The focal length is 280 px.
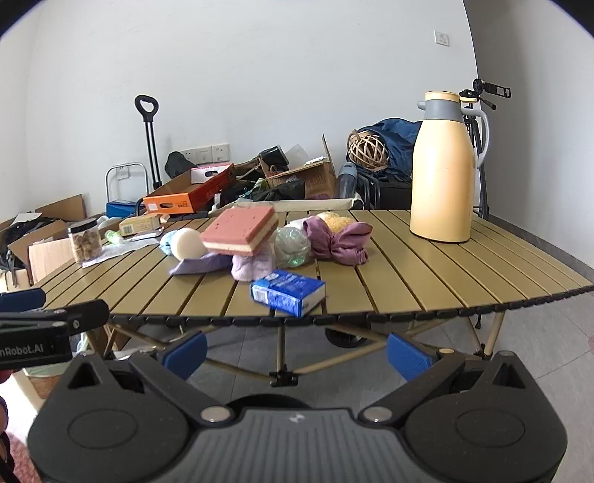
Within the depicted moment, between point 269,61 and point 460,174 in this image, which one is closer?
point 460,174

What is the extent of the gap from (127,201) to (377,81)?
4.768ft

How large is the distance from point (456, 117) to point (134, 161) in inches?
58.99

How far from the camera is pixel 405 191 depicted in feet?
3.202

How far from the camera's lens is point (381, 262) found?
0.435 metres

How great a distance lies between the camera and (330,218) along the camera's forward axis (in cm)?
50.0

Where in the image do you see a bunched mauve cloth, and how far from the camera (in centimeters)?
(340, 239), 41.8 centimeters

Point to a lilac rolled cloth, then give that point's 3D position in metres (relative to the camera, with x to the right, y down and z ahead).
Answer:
[252,266], at (-0.064, -0.003, 0.374)

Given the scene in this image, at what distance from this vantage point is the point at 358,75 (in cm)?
110.8

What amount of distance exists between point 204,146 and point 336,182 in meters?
0.748

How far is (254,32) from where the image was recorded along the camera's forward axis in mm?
1007

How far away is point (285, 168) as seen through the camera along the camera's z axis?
118.7cm

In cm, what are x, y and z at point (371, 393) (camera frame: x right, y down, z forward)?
(22.2, 38.7, 77.1)

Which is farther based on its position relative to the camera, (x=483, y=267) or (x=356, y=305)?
(x=483, y=267)

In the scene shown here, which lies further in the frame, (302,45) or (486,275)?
(302,45)

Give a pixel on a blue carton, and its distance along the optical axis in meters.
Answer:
(289,292), 0.305 meters

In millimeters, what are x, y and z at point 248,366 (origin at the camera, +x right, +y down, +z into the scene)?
(-178, 346, 917)

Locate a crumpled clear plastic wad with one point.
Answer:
(293, 242)

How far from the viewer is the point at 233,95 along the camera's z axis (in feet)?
3.757

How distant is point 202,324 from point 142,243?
0.440 m

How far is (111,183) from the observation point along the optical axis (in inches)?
50.35
